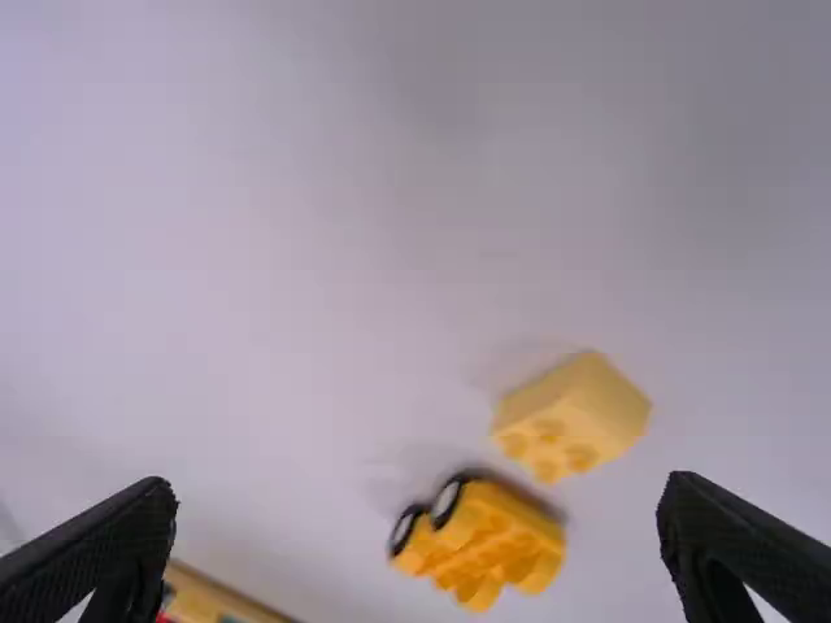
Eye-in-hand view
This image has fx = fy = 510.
Input: need width of the studded yellow block
Output: 49 millimetres.
